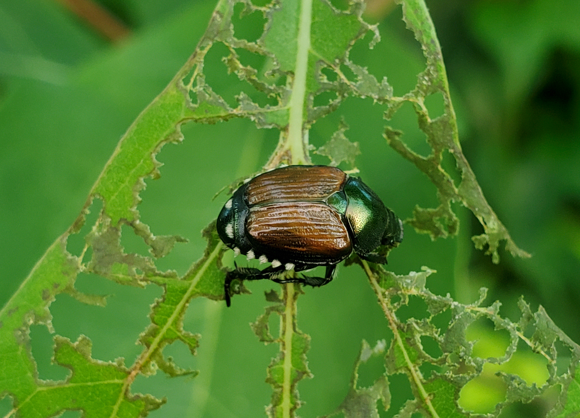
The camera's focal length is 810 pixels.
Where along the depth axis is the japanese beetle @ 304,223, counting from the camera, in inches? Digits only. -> 2.0
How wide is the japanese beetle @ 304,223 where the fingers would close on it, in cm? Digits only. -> 0.7
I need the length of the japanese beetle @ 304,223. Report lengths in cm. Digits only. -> 1.1
